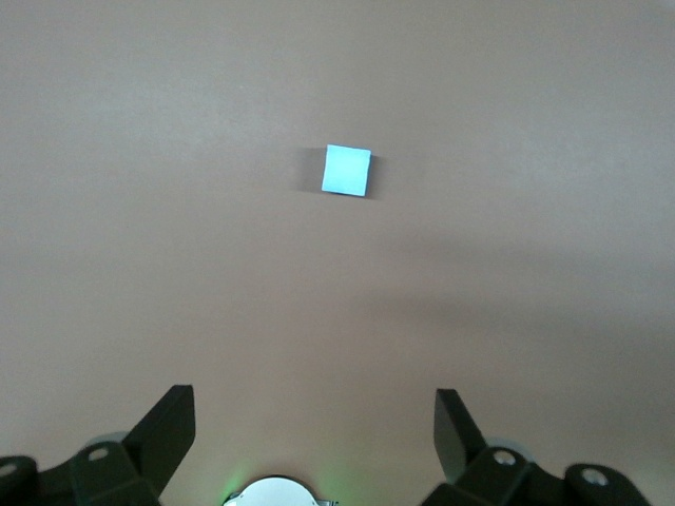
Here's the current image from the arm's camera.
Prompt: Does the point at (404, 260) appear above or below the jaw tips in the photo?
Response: above

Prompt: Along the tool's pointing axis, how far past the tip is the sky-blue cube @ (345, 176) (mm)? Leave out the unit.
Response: 402

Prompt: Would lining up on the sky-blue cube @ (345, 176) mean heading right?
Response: yes

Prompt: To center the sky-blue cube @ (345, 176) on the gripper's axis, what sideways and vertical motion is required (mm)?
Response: right by 16 / up by 137

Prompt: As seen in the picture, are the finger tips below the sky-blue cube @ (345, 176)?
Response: yes

